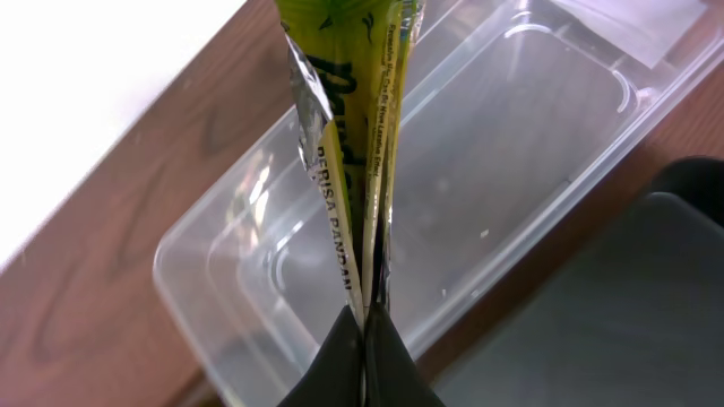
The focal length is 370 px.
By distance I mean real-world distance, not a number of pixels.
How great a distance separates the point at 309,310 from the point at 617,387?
0.659ft

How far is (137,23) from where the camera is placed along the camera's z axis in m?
0.31

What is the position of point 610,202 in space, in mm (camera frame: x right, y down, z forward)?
(167, 1, 242)

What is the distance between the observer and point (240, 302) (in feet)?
0.96

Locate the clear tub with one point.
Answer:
(510, 170)

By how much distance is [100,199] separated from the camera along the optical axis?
0.36m

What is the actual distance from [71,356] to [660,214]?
1.565 ft

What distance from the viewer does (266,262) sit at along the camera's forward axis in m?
0.29

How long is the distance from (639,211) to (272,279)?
10.32 inches

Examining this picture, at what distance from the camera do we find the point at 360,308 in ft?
0.28

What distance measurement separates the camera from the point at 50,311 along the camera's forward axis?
34.3 cm

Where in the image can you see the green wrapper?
(352, 135)

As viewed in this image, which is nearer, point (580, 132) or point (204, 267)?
point (580, 132)

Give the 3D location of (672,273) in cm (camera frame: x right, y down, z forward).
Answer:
(19.3, 4.4, 22.4)

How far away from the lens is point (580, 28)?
265 millimetres

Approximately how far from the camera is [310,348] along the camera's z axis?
0.864 ft

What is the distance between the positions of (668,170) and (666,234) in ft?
0.14

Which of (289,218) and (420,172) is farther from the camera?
(289,218)

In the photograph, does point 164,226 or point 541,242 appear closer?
point 541,242
